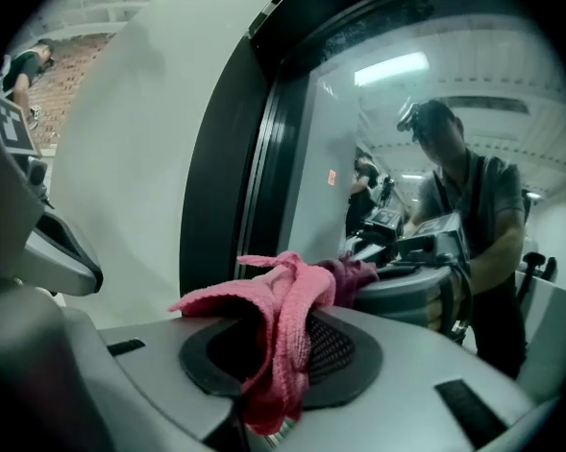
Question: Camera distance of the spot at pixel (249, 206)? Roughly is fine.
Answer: around 25 centimetres

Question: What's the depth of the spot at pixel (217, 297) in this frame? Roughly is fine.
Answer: around 8 centimetres

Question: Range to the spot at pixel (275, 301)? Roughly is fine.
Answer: around 8 centimetres

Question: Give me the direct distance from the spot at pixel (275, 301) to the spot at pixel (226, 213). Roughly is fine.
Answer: around 19 centimetres

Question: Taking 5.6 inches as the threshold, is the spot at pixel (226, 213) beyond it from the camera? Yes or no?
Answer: yes

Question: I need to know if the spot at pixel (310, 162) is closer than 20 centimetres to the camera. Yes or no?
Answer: no

